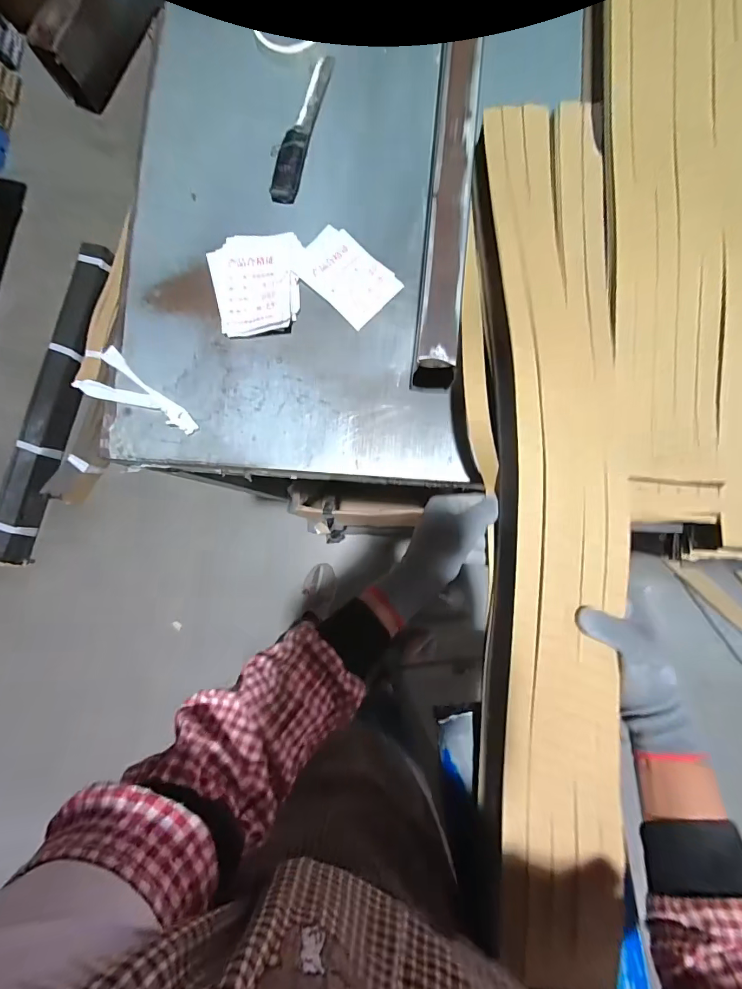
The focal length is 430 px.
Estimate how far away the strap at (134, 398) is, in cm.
51.0
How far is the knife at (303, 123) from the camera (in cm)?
52.6
